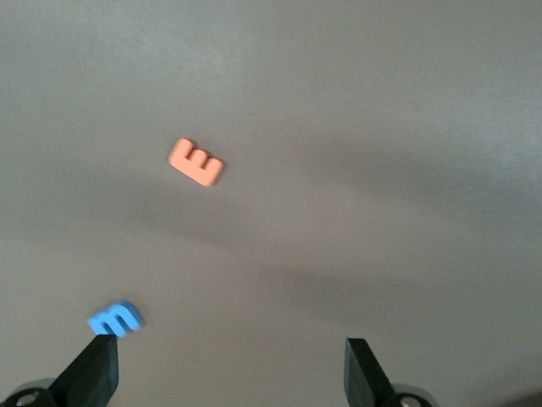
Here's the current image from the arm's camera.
How much distance separates the camera from the spot at (x=302, y=70)? A rough figure will do. Tell me briefly. Answer: It's roughly 10 inches from the lens.
Camera distance of the spot at (x=464, y=183)? A rough figure will do. Tell me briefly. Answer: I'd estimate 10 inches.
Estimate the distance between the camera and the spot at (x=462, y=274). A rough figure will do. Tell me briefly. Answer: Around 11 inches.
Which would the camera see as farther away: the spot at (x=425, y=387) or the spot at (x=277, y=22)? Tell me briefly. Answer: The spot at (x=425, y=387) is the more distant one.
